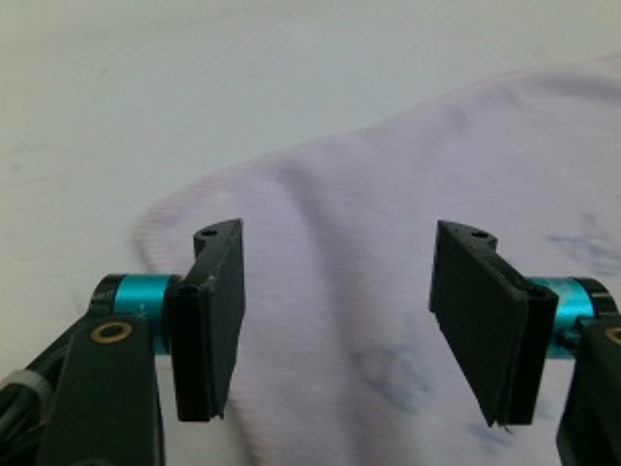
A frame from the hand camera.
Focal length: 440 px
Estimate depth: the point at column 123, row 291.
About 74 mm.

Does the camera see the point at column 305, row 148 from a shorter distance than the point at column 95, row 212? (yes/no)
No.

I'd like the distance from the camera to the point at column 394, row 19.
It's 247 mm away.

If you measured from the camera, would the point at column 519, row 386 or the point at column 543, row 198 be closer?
It's the point at column 519, row 386.

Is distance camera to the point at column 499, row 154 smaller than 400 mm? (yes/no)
Yes.

